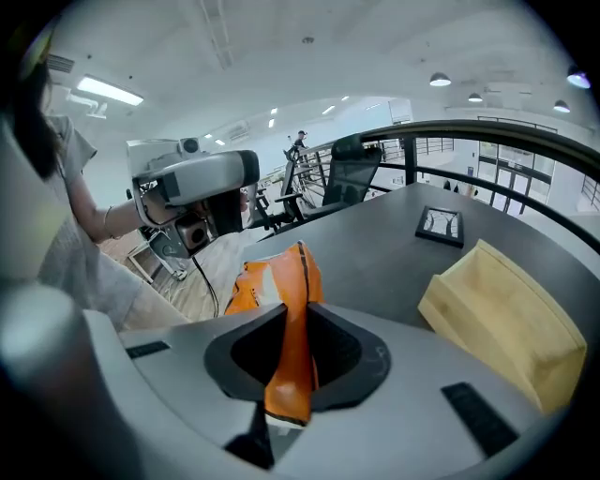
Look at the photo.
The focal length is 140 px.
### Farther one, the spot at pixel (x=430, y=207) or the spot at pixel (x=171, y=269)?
The spot at pixel (x=171, y=269) lies farther out.

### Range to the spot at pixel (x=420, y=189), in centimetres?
Depth: 46.3 centimetres.

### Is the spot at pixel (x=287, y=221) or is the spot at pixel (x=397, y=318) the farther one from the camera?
The spot at pixel (x=287, y=221) is the farther one.

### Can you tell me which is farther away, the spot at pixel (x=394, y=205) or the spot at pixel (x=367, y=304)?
The spot at pixel (x=394, y=205) is further away.

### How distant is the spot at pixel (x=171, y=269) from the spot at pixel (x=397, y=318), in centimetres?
approx 325.2 centimetres

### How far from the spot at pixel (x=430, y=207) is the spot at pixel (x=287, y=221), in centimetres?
Straight line: 136.1 centimetres.

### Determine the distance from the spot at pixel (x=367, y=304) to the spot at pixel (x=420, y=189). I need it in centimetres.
It comes to 54.3 centimetres.

